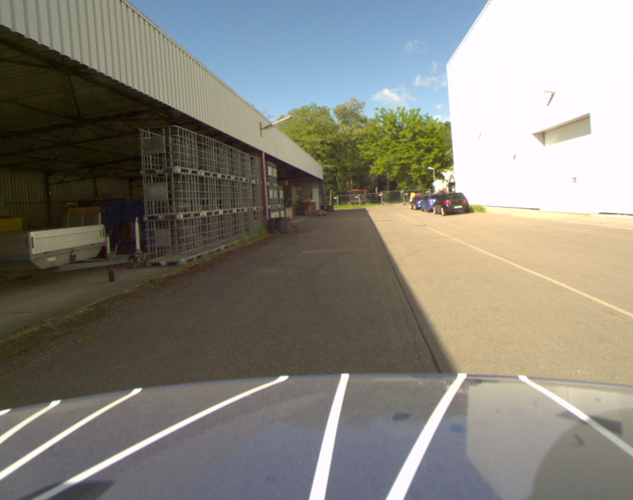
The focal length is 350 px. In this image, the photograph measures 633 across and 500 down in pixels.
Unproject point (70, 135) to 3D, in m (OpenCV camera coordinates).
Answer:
(-10.26, -4.85, 14.97)

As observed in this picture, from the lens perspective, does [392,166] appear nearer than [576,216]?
No

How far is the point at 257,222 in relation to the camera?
16229 millimetres

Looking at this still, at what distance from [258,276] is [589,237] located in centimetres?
964

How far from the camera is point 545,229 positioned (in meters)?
12.1

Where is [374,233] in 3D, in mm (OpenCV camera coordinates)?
(2648, -764, 15210)

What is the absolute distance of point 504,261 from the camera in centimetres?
811

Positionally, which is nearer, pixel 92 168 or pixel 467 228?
pixel 467 228

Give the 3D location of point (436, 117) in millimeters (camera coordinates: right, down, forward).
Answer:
(19452, -21339, 52205)

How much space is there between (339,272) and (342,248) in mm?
3507

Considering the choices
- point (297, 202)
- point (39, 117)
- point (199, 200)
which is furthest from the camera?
point (297, 202)

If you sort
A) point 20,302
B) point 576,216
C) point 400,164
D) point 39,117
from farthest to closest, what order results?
point 400,164 > point 576,216 > point 39,117 > point 20,302

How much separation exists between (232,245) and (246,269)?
10.8 ft

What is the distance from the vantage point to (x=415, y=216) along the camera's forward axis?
81.9 feet

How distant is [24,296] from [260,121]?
10955mm

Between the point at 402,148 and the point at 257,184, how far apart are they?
127 feet

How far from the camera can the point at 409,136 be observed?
1873 inches

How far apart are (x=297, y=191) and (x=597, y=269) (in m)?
29.5

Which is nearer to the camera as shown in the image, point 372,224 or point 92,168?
point 372,224

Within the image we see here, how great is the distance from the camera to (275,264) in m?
9.56

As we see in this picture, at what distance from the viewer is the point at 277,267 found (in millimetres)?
9034

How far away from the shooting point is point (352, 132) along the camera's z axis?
202ft

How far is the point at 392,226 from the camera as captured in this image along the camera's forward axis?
18.6m
